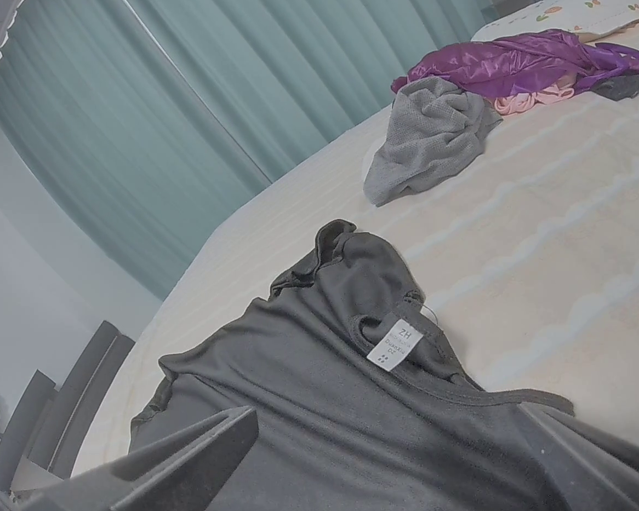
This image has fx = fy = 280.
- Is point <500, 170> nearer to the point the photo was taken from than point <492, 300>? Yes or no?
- No
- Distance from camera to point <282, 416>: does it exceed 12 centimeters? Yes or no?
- Yes
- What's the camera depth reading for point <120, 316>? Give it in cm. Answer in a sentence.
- It's roughly 215.6 centimeters from the lens.
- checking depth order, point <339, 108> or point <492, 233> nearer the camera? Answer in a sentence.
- Point <492, 233> is the nearer one.
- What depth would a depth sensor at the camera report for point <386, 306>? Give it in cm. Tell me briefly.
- Roughly 23.9 centimeters.
